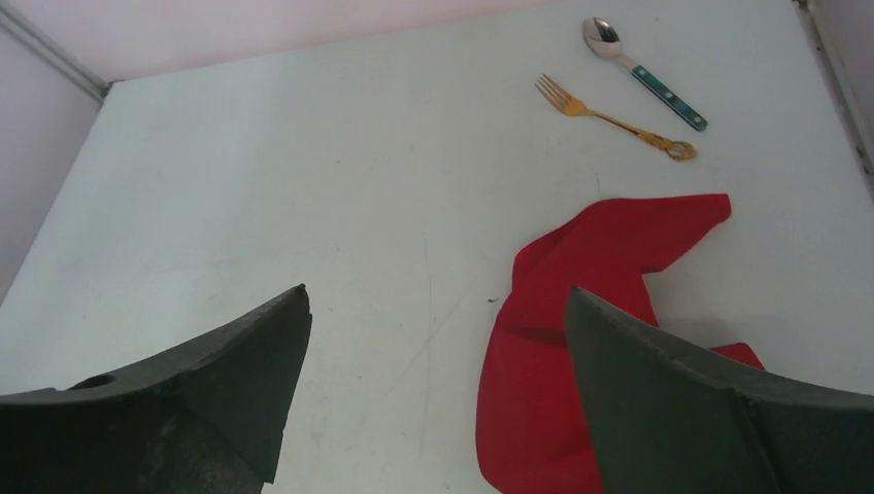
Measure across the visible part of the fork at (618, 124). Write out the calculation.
Actual size ≈ 21.0 cm
Edge pixels: (535, 85), (691, 159)
Apparent size = √((691 − 535)² + (159 − 85)²) = 173 px
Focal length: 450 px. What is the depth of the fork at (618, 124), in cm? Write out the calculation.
Depth = focal length × actual size ÷ apparent size = 450 × 21.0 ÷ 173 = 54.6 cm
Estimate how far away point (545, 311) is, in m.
0.40
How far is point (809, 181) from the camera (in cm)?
44.1
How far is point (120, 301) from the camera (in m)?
0.60
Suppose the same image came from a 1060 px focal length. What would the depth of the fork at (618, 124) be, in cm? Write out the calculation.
Depth = focal length × actual size ÷ apparent size = 1060 × 21.0 ÷ 173 = 128.7 cm
